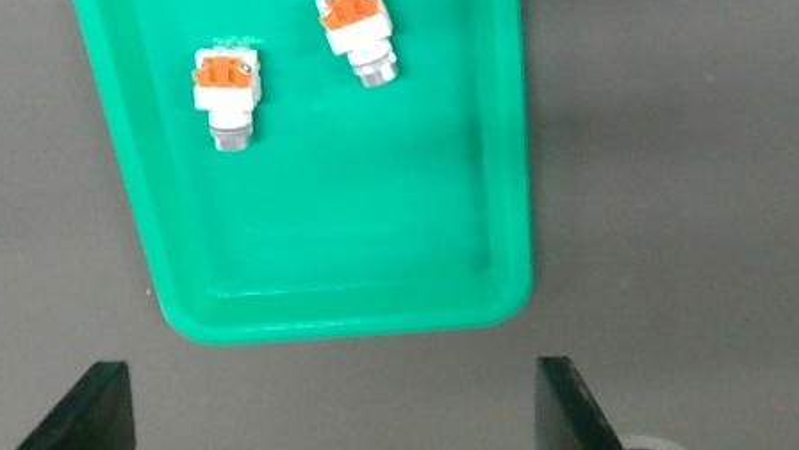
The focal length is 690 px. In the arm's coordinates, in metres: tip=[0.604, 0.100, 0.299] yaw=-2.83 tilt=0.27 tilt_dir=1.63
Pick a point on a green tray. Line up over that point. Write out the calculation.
Green tray: at (371, 208)
Going straight down, the gripper lands at: (394, 78)
Offset right in the picture ≈ -0.018 m
Offset up in the picture ≈ -0.094 m
Picture right, in the arm's axes = (cos(yaw), sin(yaw)) = (cos(-2.83), sin(-2.83)) = (-0.952, -0.307)
Picture up, in the arm's axes = (-sin(yaw), cos(yaw)) = (0.307, -0.952)
Move = offset right · picture right + offset up · picture up = -0.018 · (-0.952, -0.307) + (-0.094) · (0.307, -0.952) = (-0.012, 0.095) m
New position = tip + move = (0.604, 0.100) + (-0.012, 0.095) = (0.592, 0.195) m
Distance to move = √((-0.012)² + 0.095²) = 0.096 m
Lined up already (within 0.02 m)? 0.096 ≥ 0.02, so no
